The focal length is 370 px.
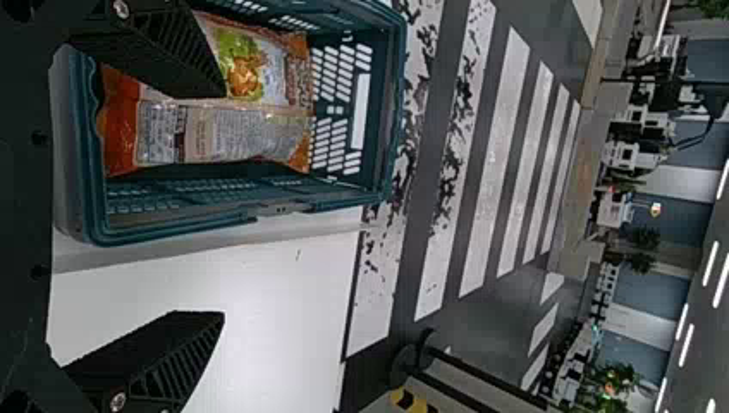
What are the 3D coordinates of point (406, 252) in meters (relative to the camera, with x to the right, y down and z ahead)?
(0.263, 0.298, 2.351)

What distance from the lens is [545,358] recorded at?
8096mm

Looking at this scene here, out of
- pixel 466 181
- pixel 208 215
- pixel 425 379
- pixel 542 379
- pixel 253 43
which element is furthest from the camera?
pixel 542 379

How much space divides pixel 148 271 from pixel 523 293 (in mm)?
5397

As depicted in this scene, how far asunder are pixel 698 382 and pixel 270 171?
415.94 inches

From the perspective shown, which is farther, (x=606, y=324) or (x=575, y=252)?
(x=606, y=324)

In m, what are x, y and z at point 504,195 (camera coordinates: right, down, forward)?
(1.347, -0.091, 3.588)

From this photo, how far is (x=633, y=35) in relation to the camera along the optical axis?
7.41 meters

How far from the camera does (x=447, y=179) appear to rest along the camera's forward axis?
2.59m

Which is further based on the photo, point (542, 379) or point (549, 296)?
point (542, 379)

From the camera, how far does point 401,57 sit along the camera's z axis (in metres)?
0.41

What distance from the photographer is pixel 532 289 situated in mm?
5493

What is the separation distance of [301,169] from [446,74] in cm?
202.5

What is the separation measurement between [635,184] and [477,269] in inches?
289.40

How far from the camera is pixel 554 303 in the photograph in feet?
24.19

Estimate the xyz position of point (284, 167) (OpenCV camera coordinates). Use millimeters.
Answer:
(-109, -50, 506)

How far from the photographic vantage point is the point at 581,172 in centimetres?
617.2

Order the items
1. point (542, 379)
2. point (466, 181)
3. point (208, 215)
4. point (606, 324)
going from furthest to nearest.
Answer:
point (606, 324) → point (542, 379) → point (466, 181) → point (208, 215)

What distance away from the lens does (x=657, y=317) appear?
12174 mm

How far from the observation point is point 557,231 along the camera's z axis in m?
6.00

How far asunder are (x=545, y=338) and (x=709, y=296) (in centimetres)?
475.2

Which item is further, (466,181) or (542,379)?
(542,379)

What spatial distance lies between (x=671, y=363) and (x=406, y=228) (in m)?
13.08
